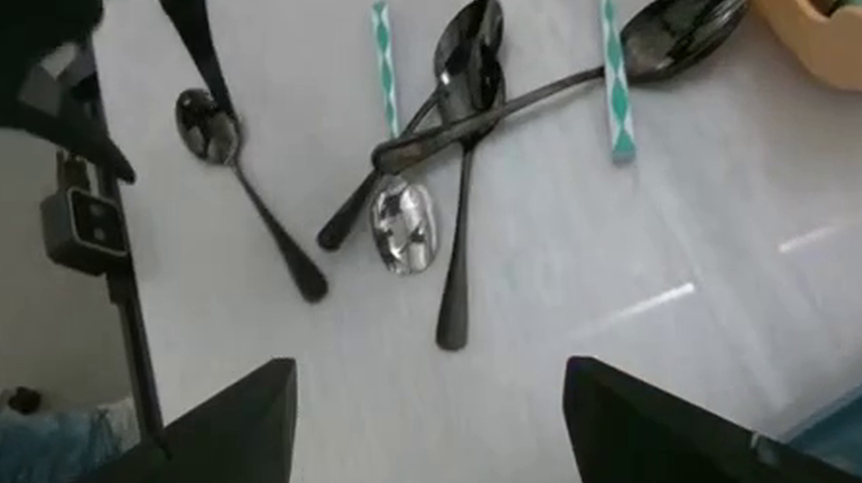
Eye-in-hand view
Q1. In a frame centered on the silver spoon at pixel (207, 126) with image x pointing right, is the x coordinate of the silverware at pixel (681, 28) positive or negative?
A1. positive

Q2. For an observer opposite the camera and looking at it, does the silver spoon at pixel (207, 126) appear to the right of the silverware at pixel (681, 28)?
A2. yes

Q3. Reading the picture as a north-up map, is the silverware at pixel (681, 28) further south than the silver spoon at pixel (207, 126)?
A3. no

